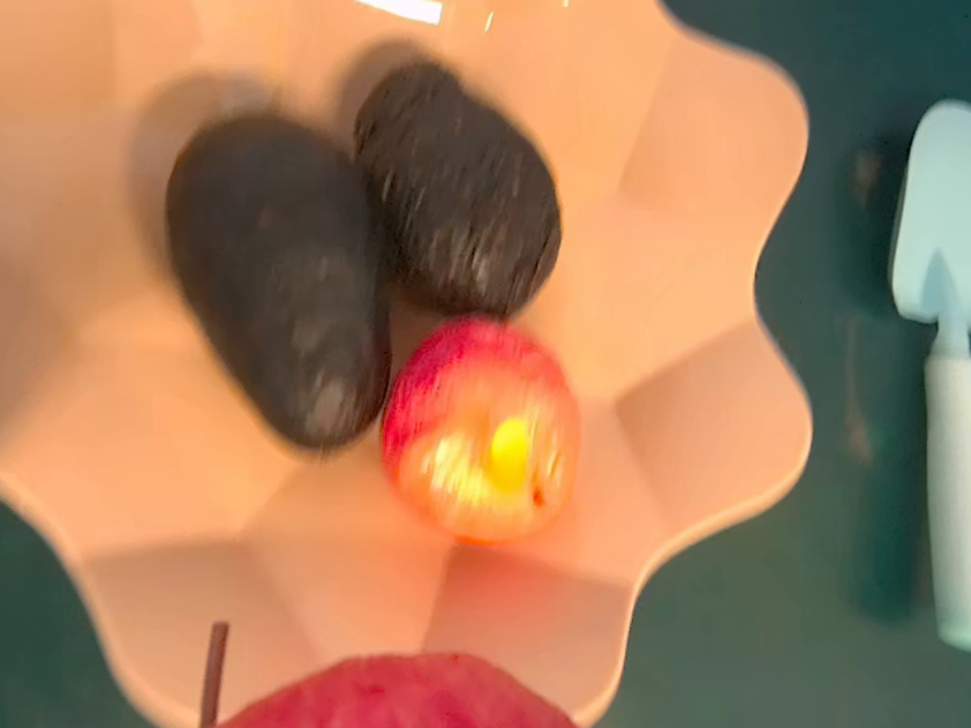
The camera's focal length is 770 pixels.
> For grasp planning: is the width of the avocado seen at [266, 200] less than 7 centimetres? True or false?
true
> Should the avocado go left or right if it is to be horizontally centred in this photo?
right
